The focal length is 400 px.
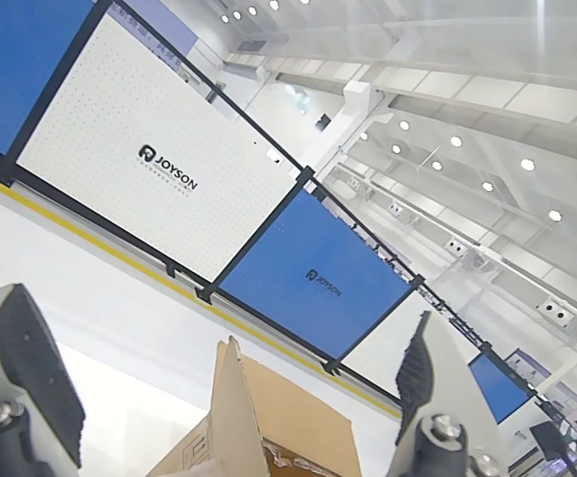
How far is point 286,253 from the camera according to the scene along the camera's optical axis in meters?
2.94

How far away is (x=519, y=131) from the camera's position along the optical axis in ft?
24.11

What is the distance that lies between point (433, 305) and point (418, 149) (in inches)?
198.38

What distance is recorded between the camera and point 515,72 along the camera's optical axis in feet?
24.02

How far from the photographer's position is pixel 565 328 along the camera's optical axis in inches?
283.00

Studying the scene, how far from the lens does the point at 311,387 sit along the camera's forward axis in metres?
3.00

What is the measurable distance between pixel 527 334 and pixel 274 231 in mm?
6456

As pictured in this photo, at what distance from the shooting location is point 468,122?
7.61 metres

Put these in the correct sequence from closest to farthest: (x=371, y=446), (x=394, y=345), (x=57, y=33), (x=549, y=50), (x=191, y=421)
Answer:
(x=191, y=421), (x=57, y=33), (x=371, y=446), (x=394, y=345), (x=549, y=50)

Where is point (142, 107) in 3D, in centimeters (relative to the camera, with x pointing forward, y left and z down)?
(221.4, 81.1, -73.5)

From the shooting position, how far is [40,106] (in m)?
2.02

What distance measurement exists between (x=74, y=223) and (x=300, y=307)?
1799 mm

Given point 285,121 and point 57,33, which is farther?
point 285,121

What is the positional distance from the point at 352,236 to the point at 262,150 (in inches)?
38.34

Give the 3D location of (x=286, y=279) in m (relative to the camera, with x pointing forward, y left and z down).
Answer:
(3.043, 0.008, 0.310)

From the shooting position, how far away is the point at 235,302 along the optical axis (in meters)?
2.97

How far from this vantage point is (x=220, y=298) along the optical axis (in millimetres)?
3040

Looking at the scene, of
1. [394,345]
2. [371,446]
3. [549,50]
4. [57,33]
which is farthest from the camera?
[549,50]

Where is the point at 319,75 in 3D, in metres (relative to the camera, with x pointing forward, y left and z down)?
(7.289, -0.490, -2.749)

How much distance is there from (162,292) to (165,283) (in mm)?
138

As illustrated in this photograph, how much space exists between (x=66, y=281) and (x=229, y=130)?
50.72 inches

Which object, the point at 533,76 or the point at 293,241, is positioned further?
the point at 533,76

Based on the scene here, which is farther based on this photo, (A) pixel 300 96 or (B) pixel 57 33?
(A) pixel 300 96
